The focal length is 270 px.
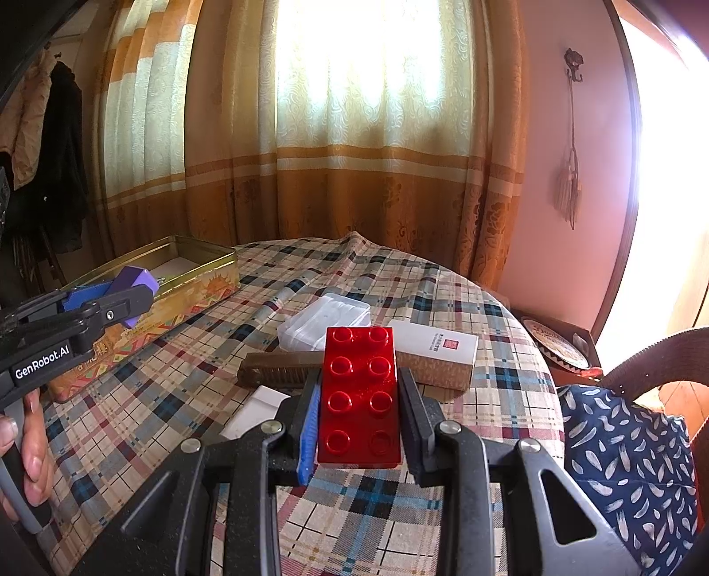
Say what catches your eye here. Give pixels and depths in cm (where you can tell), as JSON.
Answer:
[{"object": "purple block", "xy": [128, 278], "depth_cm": 13.5}, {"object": "red studded brick", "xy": [360, 395], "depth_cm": 10.1}, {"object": "white-and-brown box", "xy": [437, 357], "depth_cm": 18.4}, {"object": "blue patterned cushion", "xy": [629, 461]}, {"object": "dark brown bar", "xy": [282, 368], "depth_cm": 18.3}]

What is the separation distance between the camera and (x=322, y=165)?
65.4cm

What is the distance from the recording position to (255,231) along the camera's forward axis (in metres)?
0.80

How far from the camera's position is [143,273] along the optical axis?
0.14m

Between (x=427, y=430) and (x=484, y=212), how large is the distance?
59.7cm

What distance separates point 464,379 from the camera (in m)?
0.18

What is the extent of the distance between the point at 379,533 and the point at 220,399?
14.6cm

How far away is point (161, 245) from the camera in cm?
36.4

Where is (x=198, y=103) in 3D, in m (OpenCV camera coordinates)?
(-0.471, -0.599, 0.533)

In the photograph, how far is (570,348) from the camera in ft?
1.96

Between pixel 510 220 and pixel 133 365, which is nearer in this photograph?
pixel 133 365

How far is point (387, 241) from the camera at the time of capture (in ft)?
2.20

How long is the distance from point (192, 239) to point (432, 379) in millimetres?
398

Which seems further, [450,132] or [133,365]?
[450,132]

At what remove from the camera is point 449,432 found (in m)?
0.07

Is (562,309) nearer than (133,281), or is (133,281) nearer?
(133,281)

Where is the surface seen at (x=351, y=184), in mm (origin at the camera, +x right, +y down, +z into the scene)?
(-15, -309, 645)

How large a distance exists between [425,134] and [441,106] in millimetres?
95
